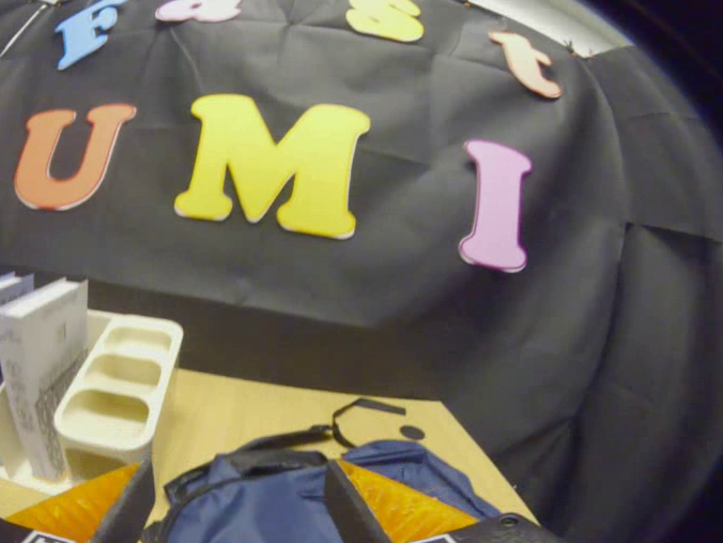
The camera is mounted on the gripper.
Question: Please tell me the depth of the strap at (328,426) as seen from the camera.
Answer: Measured from the camera, the strap at (328,426) is 22.5 in away.

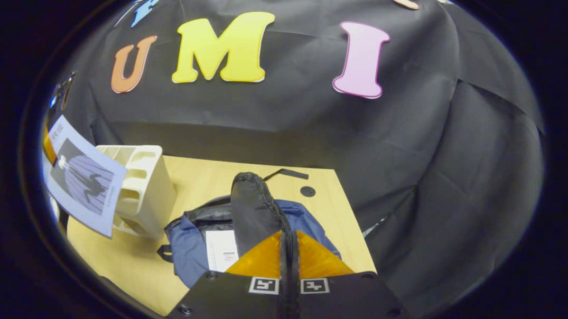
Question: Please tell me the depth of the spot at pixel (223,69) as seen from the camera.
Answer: Measured from the camera, the spot at pixel (223,69) is 18.9 in away.

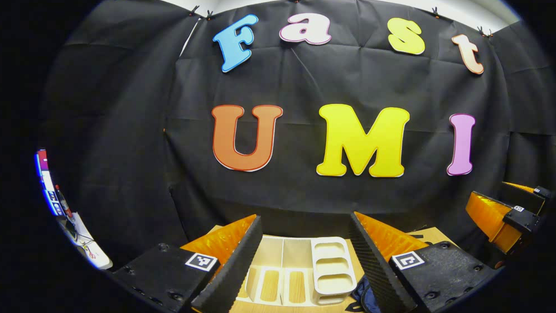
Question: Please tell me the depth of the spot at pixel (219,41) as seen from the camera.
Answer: Measured from the camera, the spot at pixel (219,41) is 24.8 in away.

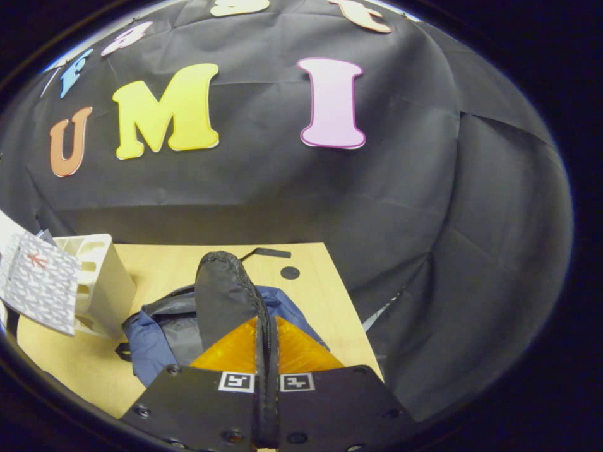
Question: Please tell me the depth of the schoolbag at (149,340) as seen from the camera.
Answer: Measured from the camera, the schoolbag at (149,340) is 10.8 in away.

